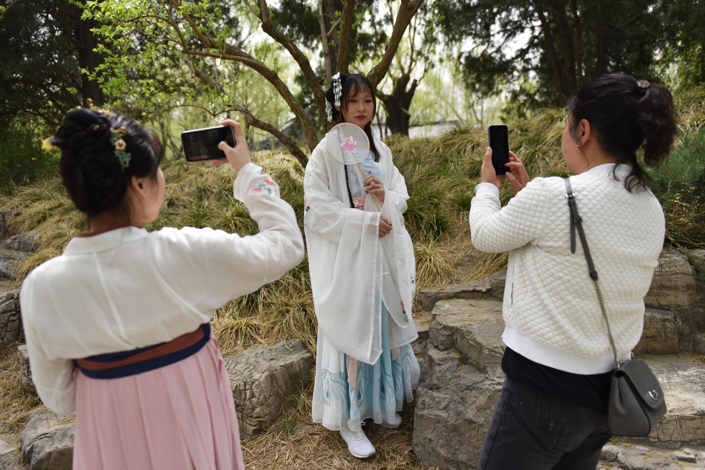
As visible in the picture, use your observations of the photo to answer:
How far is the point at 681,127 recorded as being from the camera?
4496mm

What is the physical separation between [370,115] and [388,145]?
4.08 meters

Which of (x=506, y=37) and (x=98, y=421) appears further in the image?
(x=506, y=37)

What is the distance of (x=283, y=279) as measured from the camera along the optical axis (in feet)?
14.6

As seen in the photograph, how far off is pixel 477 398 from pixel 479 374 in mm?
174

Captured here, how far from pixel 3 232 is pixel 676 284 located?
763cm

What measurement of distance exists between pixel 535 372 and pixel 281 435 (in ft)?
7.17

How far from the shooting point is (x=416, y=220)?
489cm

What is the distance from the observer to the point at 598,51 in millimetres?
7301

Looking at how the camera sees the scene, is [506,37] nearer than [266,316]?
No

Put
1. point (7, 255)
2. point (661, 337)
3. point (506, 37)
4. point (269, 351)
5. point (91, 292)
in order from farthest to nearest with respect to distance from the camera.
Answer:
point (506, 37), point (7, 255), point (269, 351), point (661, 337), point (91, 292)

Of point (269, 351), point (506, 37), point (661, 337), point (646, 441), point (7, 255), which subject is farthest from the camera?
point (506, 37)

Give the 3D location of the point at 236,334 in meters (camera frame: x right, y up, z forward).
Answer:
(-0.93, -0.80, 4.05)

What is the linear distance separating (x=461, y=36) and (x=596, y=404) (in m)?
8.14

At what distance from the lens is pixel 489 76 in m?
8.81

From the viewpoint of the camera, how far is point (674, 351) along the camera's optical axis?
2.95 m

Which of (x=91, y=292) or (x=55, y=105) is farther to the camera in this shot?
(x=55, y=105)

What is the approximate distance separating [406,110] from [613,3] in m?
3.90

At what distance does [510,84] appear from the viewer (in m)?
8.98

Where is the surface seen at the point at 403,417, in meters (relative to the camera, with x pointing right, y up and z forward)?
(0.31, -1.11, 3.12)

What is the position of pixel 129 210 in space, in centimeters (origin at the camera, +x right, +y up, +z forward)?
(-53, 6, 119)

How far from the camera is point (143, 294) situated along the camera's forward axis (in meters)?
1.15

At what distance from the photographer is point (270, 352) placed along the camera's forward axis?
12.0ft
